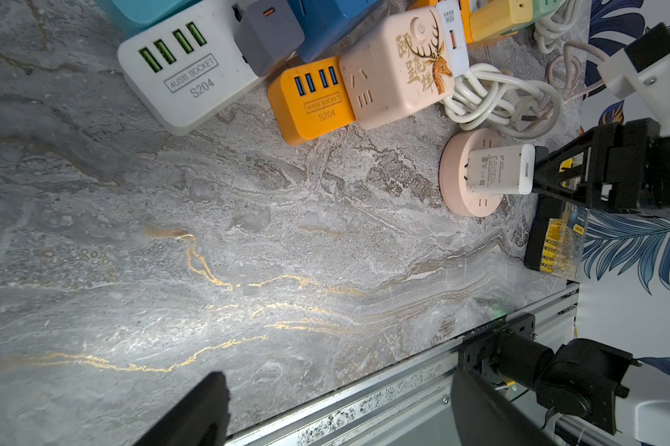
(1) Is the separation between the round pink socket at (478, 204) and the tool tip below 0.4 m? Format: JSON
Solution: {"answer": true}
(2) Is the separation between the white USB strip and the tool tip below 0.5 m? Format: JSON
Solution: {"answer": true}
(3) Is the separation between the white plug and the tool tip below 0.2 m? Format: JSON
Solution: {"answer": false}
